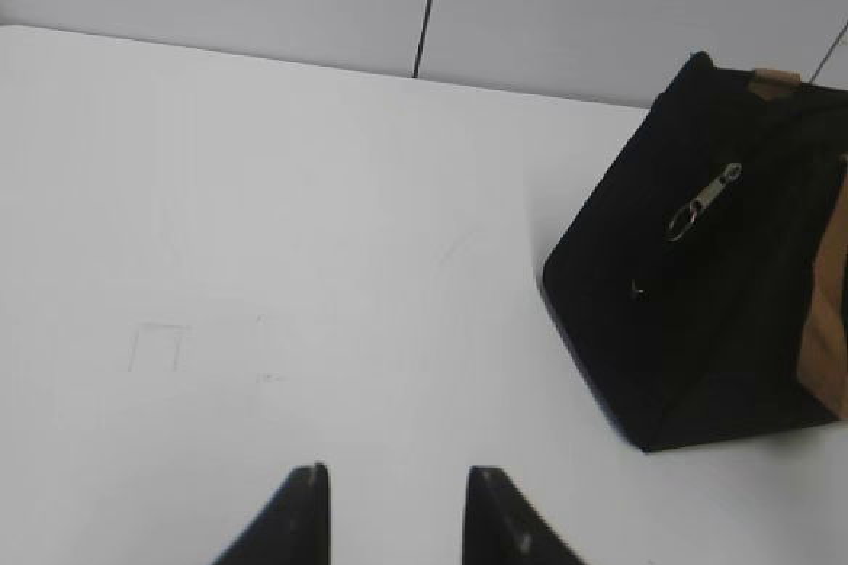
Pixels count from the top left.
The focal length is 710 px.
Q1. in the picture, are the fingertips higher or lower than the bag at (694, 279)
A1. The fingertips are lower in the picture.

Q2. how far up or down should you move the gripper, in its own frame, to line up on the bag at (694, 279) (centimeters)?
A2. Shift 3.1 centimeters down.

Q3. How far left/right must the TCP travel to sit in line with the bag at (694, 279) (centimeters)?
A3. 15.2 centimeters right, roughly.

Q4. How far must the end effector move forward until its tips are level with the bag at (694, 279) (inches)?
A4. It's 9.8 inches.

